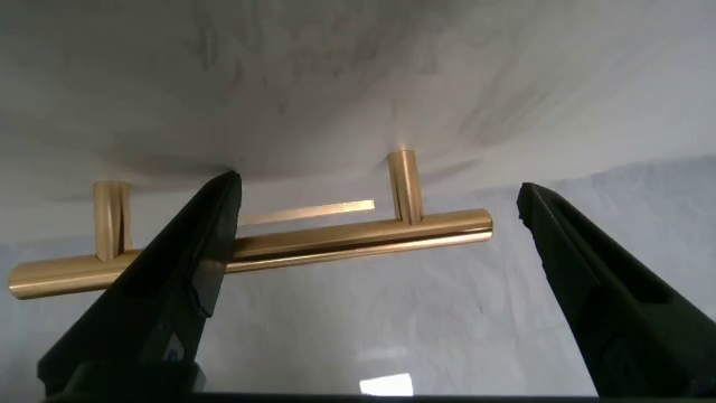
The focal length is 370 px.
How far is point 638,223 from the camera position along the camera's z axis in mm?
522

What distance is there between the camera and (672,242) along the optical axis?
0.520 metres

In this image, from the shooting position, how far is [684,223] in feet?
1.729

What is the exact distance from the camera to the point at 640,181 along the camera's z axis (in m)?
0.531

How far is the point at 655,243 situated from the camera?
20.38 inches

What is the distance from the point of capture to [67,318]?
46.6 centimetres

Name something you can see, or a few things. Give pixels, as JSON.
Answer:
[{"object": "handle bar", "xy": [291, 244]}]

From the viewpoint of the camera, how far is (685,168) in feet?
1.772

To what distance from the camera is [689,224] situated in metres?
0.527

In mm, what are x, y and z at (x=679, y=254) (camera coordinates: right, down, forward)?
(463, 77, 517)
